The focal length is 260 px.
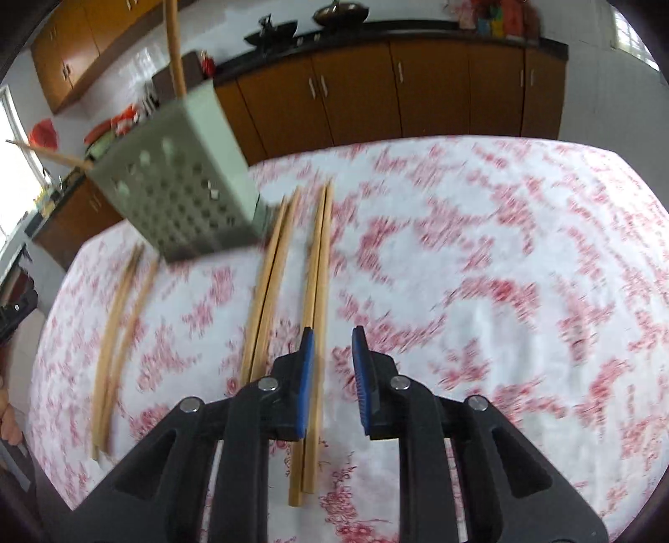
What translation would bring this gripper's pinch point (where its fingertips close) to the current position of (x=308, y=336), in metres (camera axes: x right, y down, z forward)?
(-0.012, -0.008, -0.018)

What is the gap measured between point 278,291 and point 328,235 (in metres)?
0.06

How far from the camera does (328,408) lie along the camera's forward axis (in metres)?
0.13

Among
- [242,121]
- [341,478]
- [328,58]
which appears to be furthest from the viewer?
[242,121]

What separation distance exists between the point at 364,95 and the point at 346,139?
0.27 metres

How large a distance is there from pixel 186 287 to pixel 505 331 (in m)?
0.26

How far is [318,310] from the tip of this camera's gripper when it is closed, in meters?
0.04

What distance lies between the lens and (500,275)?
0.15 metres

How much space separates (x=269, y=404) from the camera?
7.2cm

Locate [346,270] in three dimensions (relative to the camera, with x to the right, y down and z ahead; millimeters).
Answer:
(9, -2, 184)

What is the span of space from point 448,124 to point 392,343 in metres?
1.43

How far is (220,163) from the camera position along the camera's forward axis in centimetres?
16.3

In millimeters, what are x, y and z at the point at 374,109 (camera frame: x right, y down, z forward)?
(204, -823, 1099)

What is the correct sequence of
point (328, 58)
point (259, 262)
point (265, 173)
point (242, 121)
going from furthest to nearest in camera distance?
point (242, 121)
point (328, 58)
point (265, 173)
point (259, 262)

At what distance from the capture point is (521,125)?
1.05 metres

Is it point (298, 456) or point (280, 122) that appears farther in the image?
point (280, 122)

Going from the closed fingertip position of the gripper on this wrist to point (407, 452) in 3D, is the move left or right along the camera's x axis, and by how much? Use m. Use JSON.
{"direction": "right", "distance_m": 0.017}

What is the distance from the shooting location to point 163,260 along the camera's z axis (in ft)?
0.82

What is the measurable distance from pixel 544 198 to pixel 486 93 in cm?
131.4

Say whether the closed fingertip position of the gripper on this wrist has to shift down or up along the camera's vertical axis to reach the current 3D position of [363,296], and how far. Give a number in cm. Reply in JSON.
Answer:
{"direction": "up", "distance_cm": 2.1}

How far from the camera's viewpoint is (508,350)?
121 mm

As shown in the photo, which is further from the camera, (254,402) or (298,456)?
(298,456)

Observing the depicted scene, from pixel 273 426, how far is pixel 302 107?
1344 mm

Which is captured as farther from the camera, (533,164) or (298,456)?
(533,164)

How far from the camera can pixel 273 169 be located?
302 mm

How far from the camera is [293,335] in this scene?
6.35 inches

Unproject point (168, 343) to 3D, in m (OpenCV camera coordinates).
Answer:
(-0.138, 0.059, 0.177)
